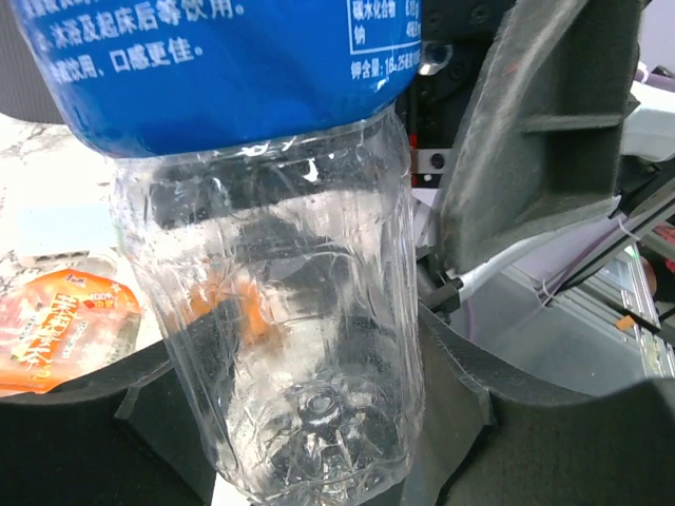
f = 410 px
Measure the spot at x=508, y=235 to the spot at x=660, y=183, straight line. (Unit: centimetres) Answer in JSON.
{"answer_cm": 42.6}

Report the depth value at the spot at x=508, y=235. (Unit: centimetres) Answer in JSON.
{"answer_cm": 8.8}

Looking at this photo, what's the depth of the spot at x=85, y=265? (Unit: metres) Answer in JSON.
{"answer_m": 0.452}

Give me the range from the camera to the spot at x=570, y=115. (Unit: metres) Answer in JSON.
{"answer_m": 0.109}

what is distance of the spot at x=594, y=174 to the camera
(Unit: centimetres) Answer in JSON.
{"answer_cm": 11.2}

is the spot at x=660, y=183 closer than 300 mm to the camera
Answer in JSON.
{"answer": false}

